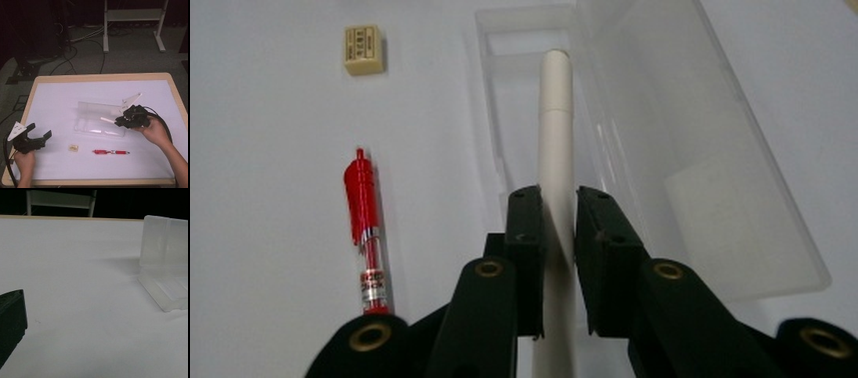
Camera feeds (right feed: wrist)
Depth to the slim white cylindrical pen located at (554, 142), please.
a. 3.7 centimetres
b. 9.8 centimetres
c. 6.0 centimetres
b. 9.8 centimetres
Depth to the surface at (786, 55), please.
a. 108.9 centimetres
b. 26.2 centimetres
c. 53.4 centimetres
b. 26.2 centimetres
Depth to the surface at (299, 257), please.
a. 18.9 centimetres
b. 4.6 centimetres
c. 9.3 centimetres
a. 18.9 centimetres
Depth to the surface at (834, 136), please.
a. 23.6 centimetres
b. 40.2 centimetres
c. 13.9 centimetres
a. 23.6 centimetres
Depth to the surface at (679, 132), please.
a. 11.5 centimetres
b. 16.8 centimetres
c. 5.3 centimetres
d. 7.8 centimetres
b. 16.8 centimetres
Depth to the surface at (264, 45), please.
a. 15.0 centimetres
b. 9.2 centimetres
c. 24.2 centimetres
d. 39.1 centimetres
c. 24.2 centimetres
